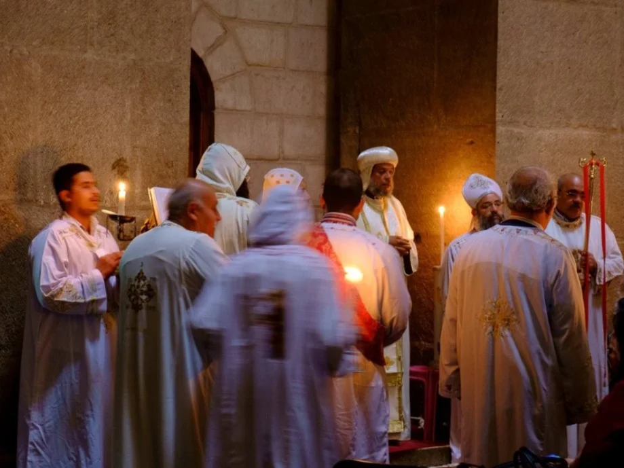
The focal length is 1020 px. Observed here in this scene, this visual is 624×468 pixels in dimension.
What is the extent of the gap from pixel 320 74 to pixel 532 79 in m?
2.17

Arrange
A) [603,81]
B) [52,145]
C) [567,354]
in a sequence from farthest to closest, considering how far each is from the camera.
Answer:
[603,81]
[52,145]
[567,354]

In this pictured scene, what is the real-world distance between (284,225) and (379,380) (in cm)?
151

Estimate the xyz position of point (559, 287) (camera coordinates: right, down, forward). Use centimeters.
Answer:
(122, 26, 500)

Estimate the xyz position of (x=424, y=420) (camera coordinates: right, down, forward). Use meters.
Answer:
(0.85, 1.41, 7.71)

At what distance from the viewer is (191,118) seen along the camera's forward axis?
9.08 metres

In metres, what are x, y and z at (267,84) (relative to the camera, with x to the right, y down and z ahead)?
(-0.41, -1.35, 9.25)

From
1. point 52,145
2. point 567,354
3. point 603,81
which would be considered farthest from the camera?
point 603,81

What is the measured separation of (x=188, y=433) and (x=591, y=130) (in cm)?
472

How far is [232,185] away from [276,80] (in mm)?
2960

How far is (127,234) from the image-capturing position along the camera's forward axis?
6.86 metres

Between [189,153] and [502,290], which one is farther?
[189,153]

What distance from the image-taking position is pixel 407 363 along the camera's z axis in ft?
24.3

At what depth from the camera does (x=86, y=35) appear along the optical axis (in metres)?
6.67

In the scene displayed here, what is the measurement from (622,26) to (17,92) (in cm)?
493

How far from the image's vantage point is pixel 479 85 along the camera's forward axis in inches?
329

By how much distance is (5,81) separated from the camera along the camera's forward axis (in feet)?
21.1

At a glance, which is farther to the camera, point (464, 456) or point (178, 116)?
point (178, 116)

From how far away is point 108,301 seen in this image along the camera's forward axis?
6017 millimetres

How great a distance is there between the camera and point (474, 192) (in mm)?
7578

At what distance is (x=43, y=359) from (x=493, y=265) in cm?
269

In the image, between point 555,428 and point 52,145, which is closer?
point 555,428

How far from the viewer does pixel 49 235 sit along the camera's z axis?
5.93 meters
